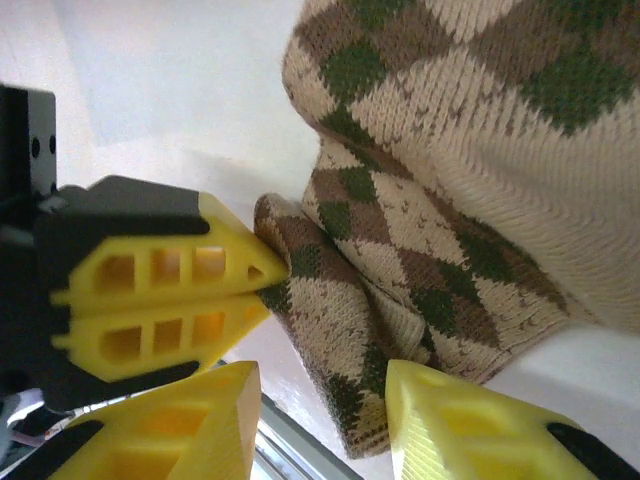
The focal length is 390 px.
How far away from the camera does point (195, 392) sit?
0.242ft

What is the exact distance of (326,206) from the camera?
4.81 inches

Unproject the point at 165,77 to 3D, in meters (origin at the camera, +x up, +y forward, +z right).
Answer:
(0.079, 0.190, -0.074)

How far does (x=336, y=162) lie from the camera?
0.391ft

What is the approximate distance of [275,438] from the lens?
245 millimetres

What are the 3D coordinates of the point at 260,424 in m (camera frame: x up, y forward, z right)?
(-0.119, 0.252, -0.037)

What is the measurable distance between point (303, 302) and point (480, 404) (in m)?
0.06

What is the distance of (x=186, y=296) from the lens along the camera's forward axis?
0.11 metres

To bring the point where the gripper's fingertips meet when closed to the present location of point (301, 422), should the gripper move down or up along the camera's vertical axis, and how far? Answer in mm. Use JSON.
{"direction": "down", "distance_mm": 67}

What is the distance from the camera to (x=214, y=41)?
0.499 feet

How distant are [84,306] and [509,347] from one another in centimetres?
10.7

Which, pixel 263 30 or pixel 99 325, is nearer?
pixel 99 325

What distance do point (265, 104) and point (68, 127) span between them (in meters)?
0.30

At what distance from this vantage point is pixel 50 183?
0.12 meters

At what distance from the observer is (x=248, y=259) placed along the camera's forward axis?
4.60 inches

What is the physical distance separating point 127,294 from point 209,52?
0.11 m

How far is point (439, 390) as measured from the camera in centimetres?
7.5

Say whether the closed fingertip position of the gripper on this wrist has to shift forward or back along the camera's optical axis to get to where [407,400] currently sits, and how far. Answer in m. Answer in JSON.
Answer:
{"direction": "back", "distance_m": 0.020}

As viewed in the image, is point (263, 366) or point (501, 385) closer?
point (501, 385)

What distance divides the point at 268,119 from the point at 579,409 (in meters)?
0.13

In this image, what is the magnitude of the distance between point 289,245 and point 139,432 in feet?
0.23

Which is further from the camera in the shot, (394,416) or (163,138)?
(163,138)

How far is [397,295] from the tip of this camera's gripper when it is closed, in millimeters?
33

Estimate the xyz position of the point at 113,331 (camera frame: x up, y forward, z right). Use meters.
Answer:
(-0.025, 0.108, -0.057)

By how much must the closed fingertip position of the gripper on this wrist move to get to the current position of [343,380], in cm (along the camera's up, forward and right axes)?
(-0.5, 1.3, 0.6)

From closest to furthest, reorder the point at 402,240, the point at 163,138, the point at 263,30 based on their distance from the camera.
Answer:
the point at 402,240
the point at 263,30
the point at 163,138

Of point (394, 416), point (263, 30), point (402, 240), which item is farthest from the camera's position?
point (263, 30)
